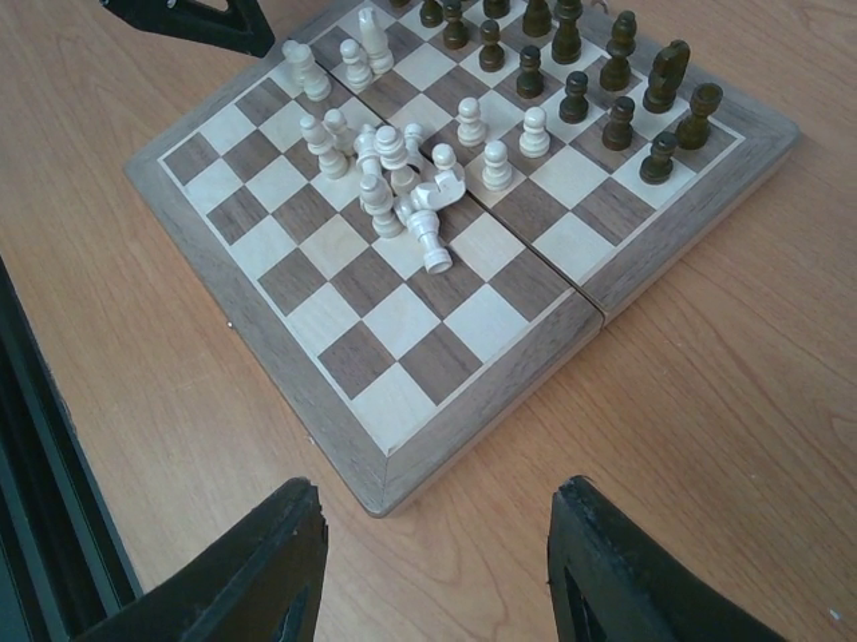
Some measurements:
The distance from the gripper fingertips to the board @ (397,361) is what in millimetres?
approximately 165 mm
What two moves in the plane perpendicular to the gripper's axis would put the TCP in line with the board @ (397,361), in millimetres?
20 mm to the left, 59 mm down
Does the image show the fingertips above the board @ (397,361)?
no
